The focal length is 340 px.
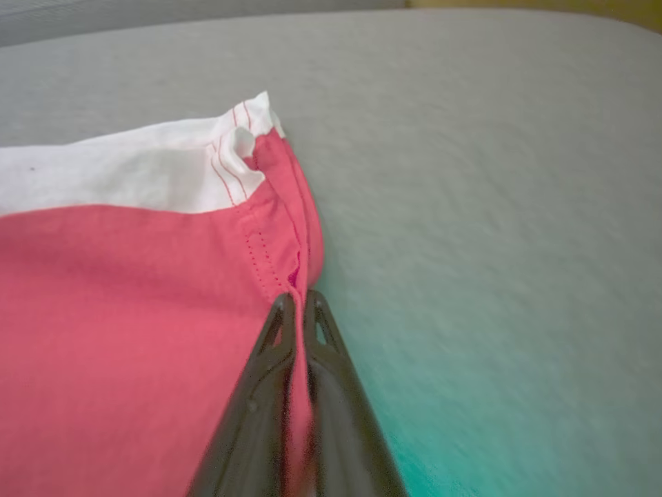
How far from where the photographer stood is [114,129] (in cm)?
15.7

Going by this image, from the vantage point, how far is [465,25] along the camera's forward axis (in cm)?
22.9

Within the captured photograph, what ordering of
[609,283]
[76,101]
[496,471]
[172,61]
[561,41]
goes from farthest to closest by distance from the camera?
[561,41] → [172,61] → [76,101] → [609,283] → [496,471]

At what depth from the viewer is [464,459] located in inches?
3.94

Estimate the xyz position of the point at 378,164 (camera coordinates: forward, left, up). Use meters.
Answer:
(0.156, -0.020, 0.036)

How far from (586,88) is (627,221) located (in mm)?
89

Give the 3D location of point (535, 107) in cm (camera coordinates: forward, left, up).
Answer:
(18.4, -10.1, 7.0)

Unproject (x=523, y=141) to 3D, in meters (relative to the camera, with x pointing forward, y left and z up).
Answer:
(0.170, -0.088, 0.049)

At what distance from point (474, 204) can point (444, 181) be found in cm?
1.6

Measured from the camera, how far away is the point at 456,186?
0.152 metres

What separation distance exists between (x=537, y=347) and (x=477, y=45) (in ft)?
0.591

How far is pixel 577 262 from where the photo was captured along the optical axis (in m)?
0.138

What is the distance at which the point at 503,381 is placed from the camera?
4.45 inches

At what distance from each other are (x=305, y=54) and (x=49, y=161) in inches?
5.74

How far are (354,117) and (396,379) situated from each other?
4.82 inches

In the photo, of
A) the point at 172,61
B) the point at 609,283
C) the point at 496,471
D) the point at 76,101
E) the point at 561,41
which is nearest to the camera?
the point at 496,471

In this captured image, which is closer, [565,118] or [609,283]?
[609,283]

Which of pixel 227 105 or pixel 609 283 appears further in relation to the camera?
pixel 227 105

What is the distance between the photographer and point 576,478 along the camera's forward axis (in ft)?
0.331

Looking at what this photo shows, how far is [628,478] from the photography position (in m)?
0.102

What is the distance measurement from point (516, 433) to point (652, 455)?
1.72 inches

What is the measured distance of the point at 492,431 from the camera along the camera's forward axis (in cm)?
10.5

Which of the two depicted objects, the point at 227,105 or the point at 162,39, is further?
the point at 162,39
